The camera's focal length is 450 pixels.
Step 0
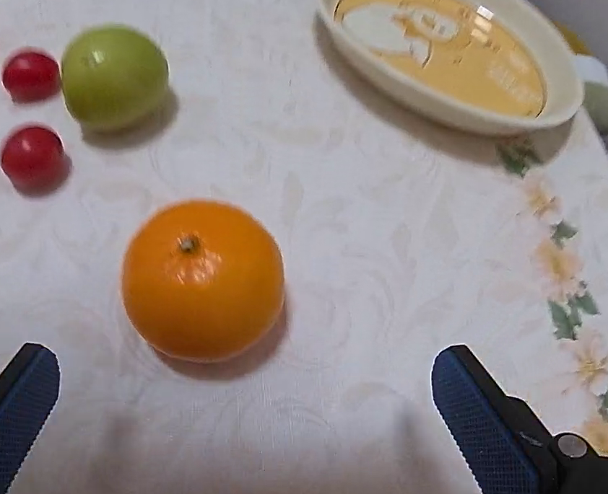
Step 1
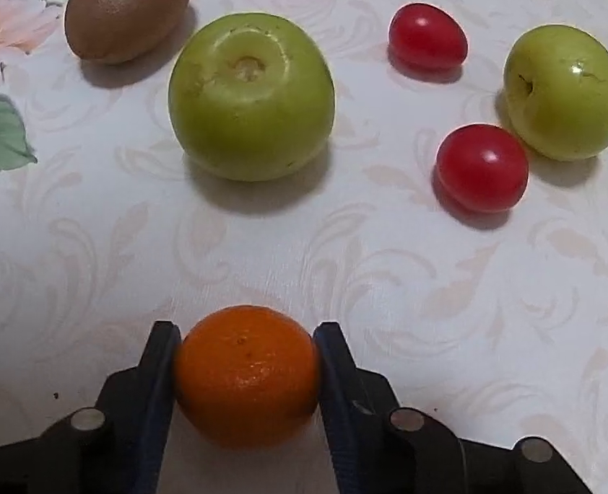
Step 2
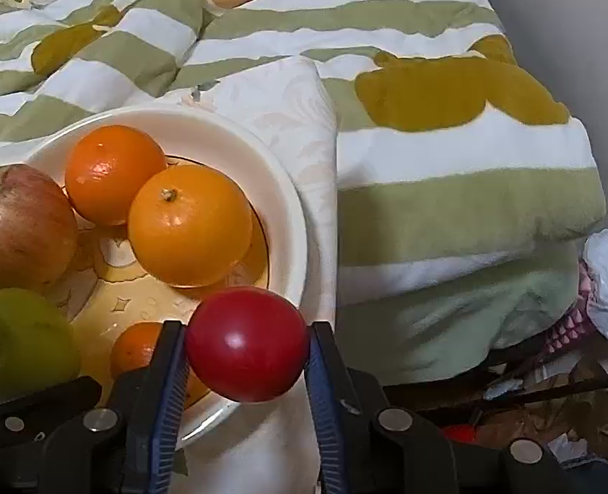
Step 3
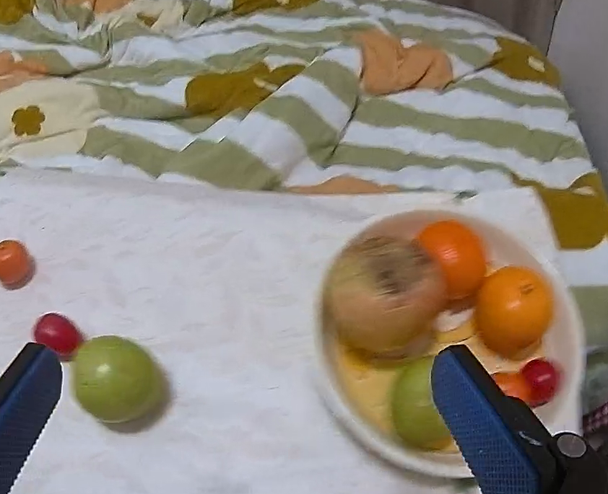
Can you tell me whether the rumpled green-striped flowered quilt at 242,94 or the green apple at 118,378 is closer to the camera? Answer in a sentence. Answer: I'd say the green apple.
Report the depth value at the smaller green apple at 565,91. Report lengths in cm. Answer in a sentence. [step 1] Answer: It's 13.2 centimeters away.
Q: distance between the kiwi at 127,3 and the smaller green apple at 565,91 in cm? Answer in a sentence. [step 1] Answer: My estimate is 16.6 centimeters.
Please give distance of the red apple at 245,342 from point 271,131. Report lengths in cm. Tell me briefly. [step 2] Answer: About 18.2 centimeters.
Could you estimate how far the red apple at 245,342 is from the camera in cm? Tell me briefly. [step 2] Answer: Around 10.5 centimeters.
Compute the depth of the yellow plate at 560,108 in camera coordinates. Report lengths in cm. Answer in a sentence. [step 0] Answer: It's 23.8 centimeters away.
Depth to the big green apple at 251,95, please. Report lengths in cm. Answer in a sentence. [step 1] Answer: I'd say 11.4 centimeters.
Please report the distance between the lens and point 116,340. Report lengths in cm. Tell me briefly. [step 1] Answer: Close to 12.5 centimeters.
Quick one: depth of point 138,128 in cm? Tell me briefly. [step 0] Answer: Close to 21.4 centimeters.
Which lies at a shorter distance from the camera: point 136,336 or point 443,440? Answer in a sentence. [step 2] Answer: It's point 443,440.
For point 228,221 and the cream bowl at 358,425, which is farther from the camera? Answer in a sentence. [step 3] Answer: I'd go with point 228,221.
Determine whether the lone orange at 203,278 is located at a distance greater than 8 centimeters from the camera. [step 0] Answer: Yes.
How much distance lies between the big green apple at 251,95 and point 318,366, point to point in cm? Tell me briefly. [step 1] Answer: Looks like 7.2 centimeters.
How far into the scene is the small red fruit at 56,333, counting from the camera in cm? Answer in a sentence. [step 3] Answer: Its depth is about 26.2 centimeters.
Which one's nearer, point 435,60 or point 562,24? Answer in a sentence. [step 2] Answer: Point 435,60 is closest.
